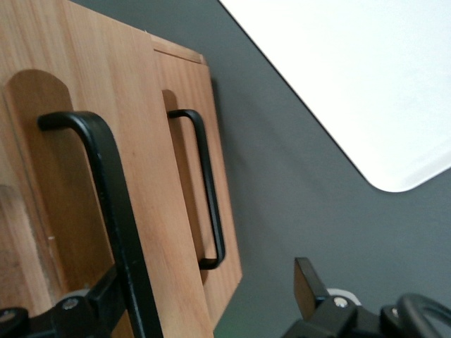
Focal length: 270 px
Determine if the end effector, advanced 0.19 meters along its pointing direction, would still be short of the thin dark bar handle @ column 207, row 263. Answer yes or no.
no
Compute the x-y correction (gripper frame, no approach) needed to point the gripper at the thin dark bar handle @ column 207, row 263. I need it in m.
left: 0.014 meters, down: 0.065 meters
